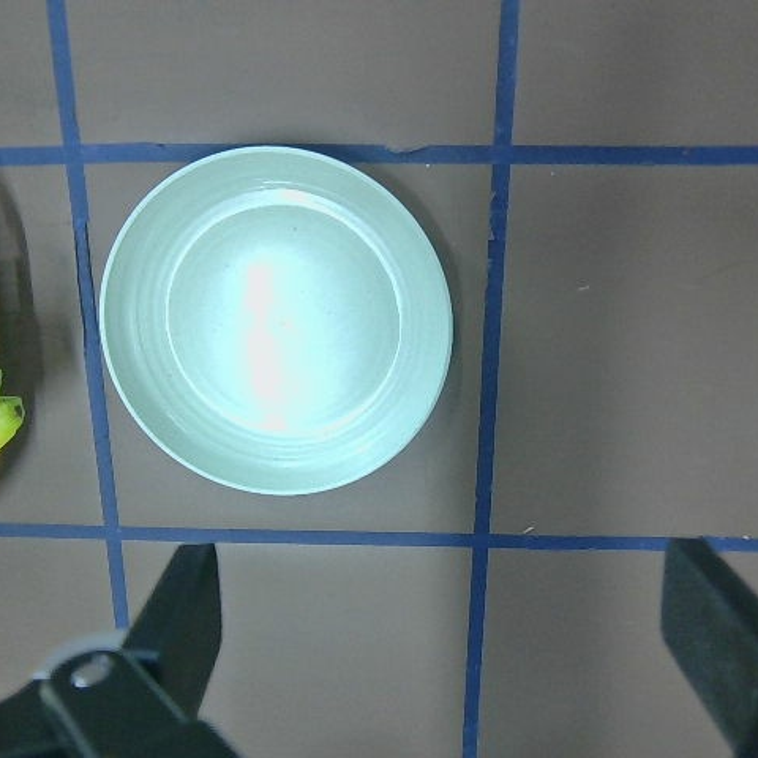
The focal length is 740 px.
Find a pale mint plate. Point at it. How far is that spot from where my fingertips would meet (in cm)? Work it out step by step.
Where the fingertips would meet: at (440, 555), depth ≈ 15.9 cm
Pale mint plate: at (277, 307), depth ≈ 42.6 cm
Forward = object depth - fingertip depth = 42.6 - 15.9 = 26.7 cm
Right of the fingertips ≈ -7.5 cm
Down from the fingertips ≈ -7.9 cm
Total distance = √(forward² + right² + down²) = √(26.7² + (-7.5)² + (-7.9)²) = 28.8 cm
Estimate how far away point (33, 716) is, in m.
0.095
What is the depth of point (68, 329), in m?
0.440
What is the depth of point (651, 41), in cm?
38.5
